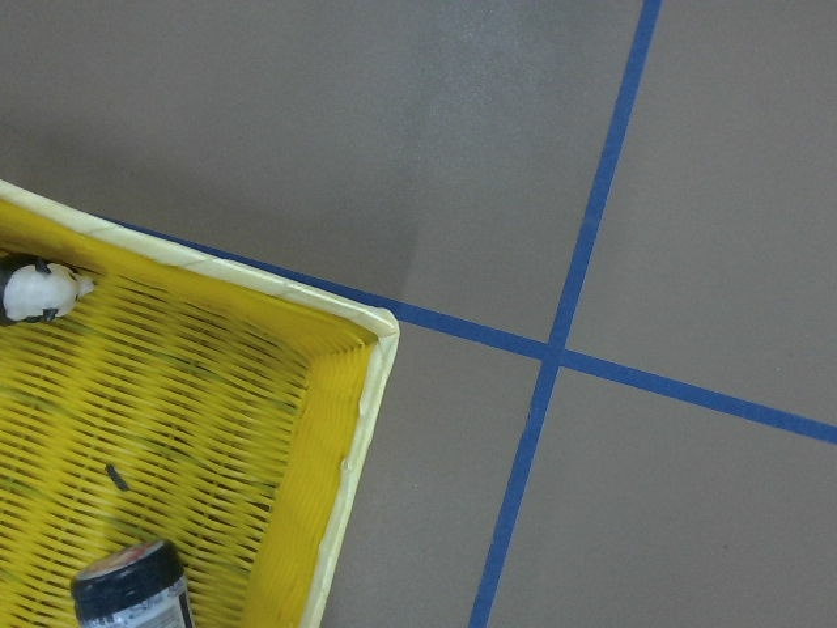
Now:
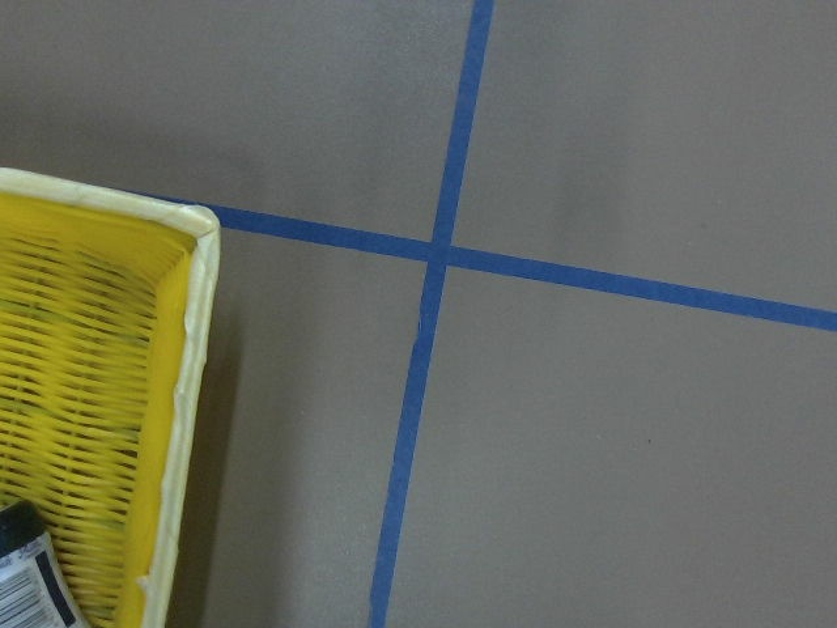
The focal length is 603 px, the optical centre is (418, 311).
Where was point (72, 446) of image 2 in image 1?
[212, 495]
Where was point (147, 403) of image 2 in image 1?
[287, 464]
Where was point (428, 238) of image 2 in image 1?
[544, 339]
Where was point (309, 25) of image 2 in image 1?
[462, 143]
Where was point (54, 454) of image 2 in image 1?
[194, 500]
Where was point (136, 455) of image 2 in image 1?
[268, 510]
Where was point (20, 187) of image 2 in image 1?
[237, 277]
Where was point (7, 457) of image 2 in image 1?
[150, 497]
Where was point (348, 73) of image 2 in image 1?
[491, 188]
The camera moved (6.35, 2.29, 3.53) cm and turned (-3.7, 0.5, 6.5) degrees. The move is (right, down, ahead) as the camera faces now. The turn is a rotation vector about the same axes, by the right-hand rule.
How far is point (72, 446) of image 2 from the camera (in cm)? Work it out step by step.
Match in image 1: (212, 495)
Lens distortion: small
Corrected for the turn = (212, 495) rotated by (3.7, -0.5, -6.5) degrees = (230, 476)
Parallax in x = 230 - 72 = 158 px
Pixels from centre = 230 - 418 = -188 px
Depth = (focal length * move right - pixels from centre * move ahead) / parallax = (603 * 6.35 - (-188) * 3.53) / 158 = (3829.05 - (-663.64)) / 158 = 4492.69 / 158 = 28.4 cm
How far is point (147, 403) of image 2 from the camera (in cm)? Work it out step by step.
Match in image 1: (287, 464)
Lens distortion: small
Corrected for the turn = (287, 464) rotated by (3.7, -0.5, -6.5) degrees = (299, 437)
Parallax in x = 299 - 147 = 152 px
Pixels from centre = 299 - 418 = -119 px
Depth = (focal length * move right - pixels from centre * move ahead) / parallax = (603 * 6.35 - (-119) * 3.53) / 152 = (3829.05 - (-420.07)) / 152 = 4249.12 / 152 = 28.0 cm
